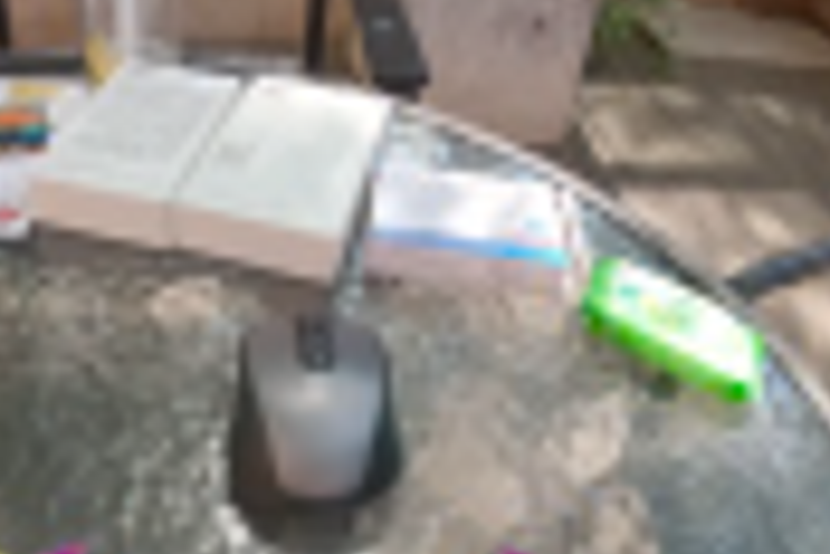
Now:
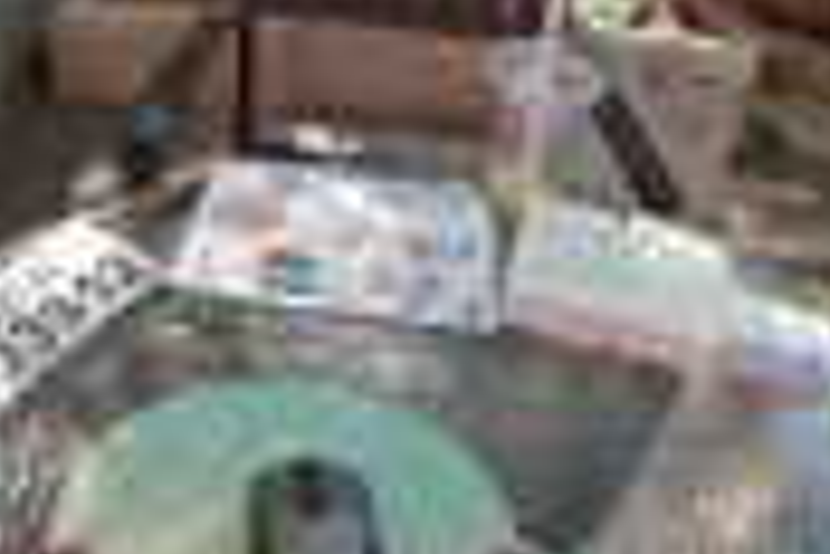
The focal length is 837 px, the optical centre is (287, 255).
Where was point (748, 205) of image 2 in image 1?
[619, 110]
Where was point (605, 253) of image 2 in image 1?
[193, 124]
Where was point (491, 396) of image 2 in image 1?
out of view
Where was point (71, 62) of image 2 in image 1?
out of view
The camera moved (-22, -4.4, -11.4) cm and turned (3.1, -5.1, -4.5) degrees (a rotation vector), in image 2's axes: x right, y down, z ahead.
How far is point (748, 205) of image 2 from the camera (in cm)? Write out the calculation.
Match in image 1: (619, 110)
Lens distortion: too large to triangulate
Depth ~ 205.4 cm
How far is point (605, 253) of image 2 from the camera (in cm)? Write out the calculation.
Match in image 1: (193, 124)
Lens distortion: too large to triangulate
Depth ~ 54.0 cm
